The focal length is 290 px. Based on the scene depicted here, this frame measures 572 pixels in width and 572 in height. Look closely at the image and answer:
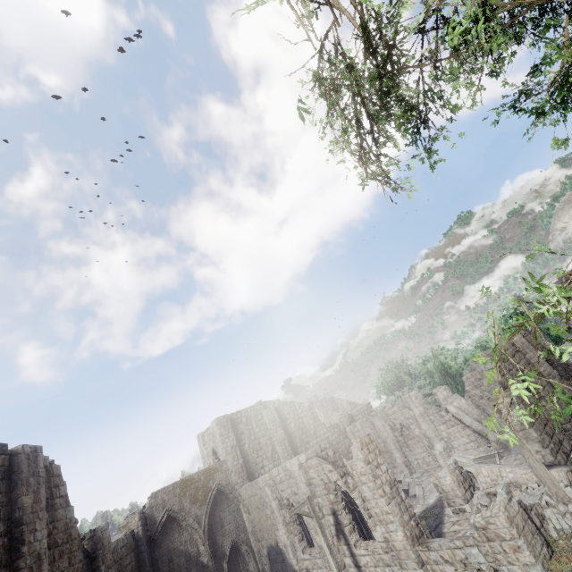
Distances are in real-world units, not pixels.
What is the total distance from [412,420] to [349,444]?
858cm

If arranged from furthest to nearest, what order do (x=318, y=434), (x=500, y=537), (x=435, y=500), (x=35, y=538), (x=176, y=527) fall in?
1. (x=318, y=434)
2. (x=176, y=527)
3. (x=435, y=500)
4. (x=35, y=538)
5. (x=500, y=537)

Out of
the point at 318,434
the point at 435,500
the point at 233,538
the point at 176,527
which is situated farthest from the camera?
the point at 318,434

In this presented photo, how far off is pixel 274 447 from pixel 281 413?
11.4ft

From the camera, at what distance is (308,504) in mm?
14594

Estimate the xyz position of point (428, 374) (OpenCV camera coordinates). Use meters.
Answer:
(17.63, 11.00, 35.38)

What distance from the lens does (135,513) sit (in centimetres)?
1994

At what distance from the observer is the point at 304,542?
18.5m

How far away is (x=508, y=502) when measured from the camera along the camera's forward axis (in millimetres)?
10039

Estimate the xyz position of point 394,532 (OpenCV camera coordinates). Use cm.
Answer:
(481, 1090, 1266)

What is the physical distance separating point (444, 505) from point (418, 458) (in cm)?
1070

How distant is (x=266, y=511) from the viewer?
822 inches

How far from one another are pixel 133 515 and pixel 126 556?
8.16ft

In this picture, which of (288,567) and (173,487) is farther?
(173,487)

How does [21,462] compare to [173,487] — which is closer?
[21,462]

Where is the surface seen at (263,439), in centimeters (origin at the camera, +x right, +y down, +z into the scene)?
(-221, 1487, 2775)

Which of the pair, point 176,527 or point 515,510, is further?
point 176,527

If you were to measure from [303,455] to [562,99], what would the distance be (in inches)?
763

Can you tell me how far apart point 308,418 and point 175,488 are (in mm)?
14804

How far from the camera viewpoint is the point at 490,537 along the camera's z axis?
9.84m

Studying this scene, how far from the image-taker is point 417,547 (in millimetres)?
12203

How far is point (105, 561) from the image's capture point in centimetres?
1452

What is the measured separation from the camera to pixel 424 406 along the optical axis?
26062 mm
